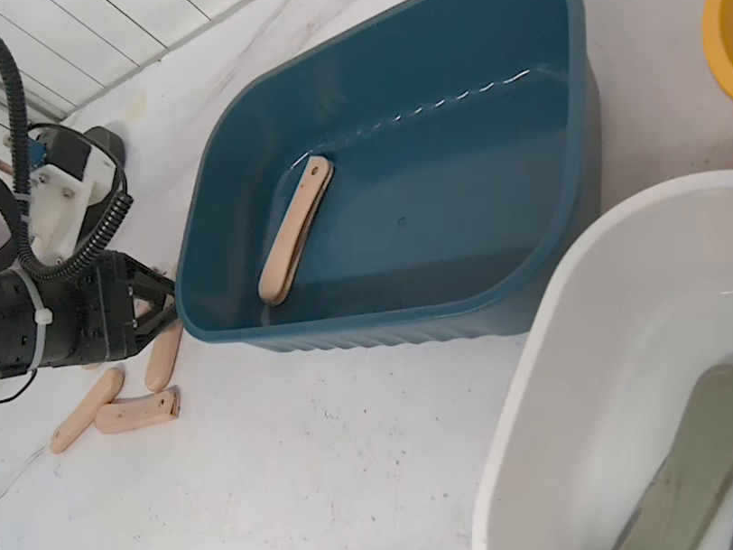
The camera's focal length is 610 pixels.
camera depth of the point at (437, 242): 13 in
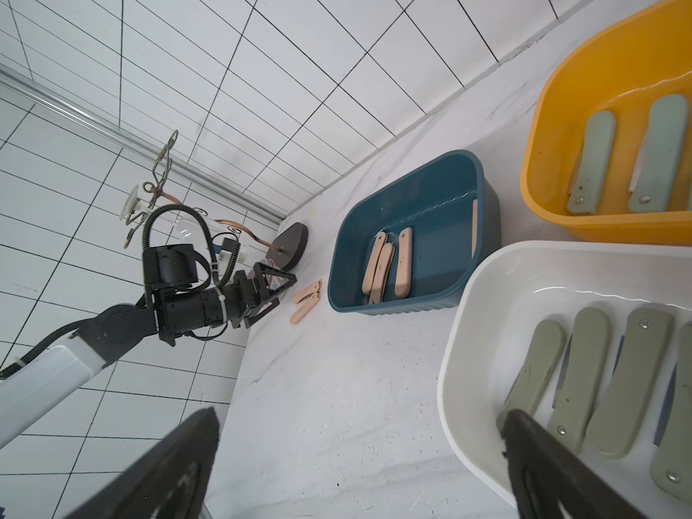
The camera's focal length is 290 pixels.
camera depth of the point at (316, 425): 18 in
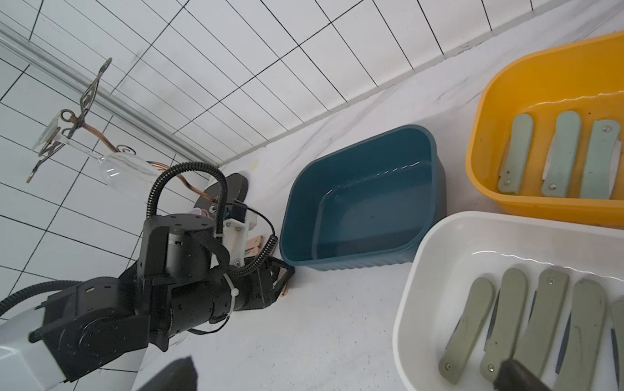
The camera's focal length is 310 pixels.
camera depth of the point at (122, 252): 31 in
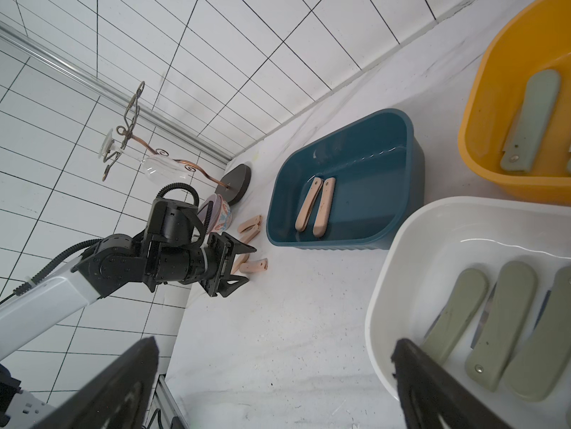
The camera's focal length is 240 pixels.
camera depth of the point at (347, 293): 13 in
